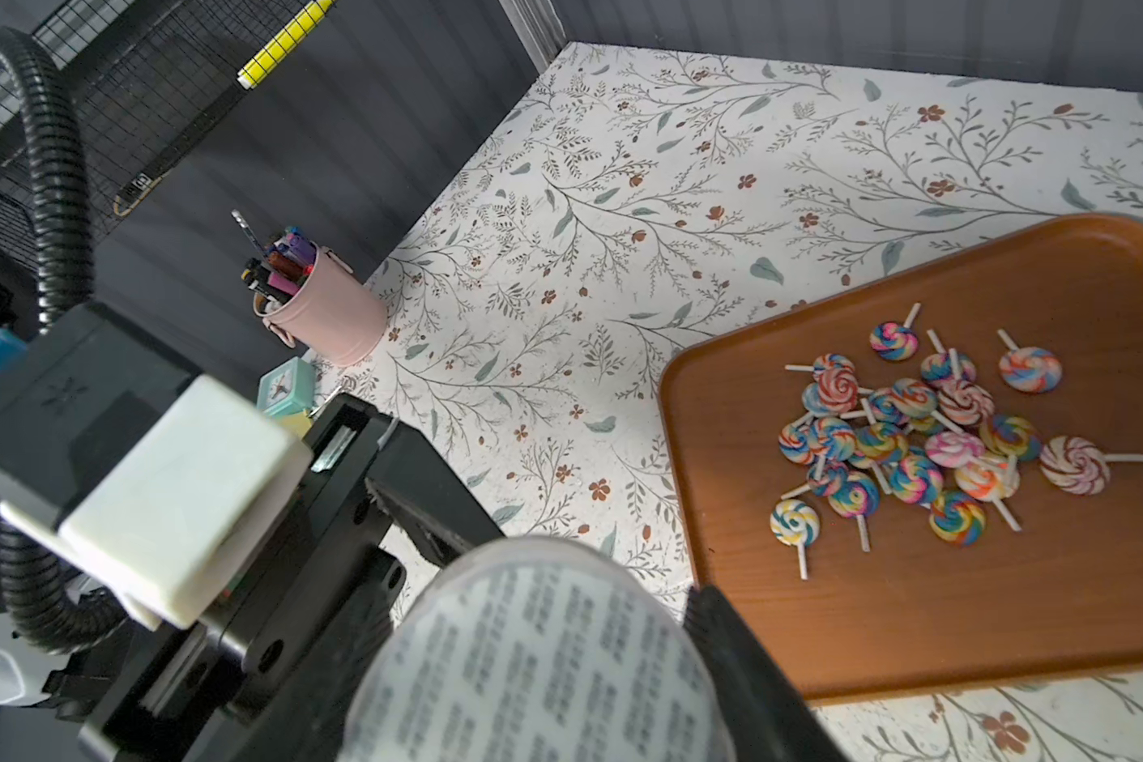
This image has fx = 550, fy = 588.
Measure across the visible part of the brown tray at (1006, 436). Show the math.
Actual size: about 23.1 cm
Opposite edges: (983, 245), (1037, 677)
Size in the image = sqrt((1037 - 983)^2 + (677 - 245)^2) = 435 px
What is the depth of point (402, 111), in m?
0.738
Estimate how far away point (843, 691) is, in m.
0.286
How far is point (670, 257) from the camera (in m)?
0.496
